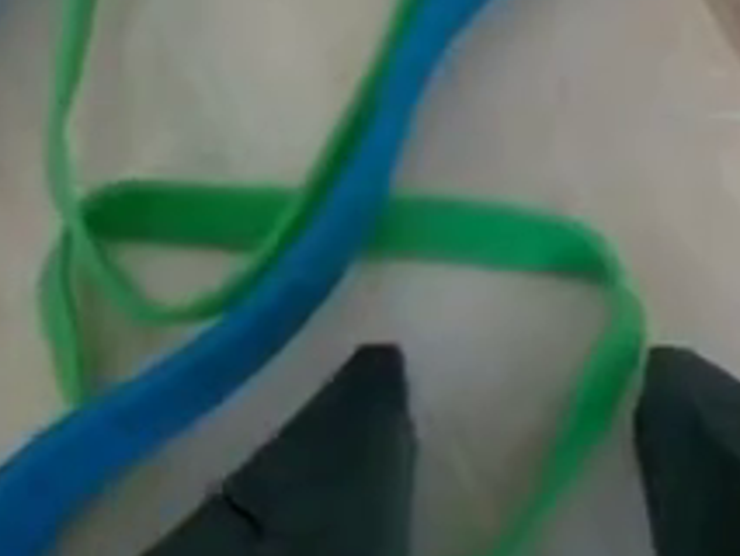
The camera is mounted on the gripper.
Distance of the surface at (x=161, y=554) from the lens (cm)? 6.7
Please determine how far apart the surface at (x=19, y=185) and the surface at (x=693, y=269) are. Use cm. 6.7
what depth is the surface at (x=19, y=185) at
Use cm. 11.4
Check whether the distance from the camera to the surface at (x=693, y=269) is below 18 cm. Yes.
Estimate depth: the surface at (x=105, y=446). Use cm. 10.4
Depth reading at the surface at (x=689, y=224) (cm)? 11.1
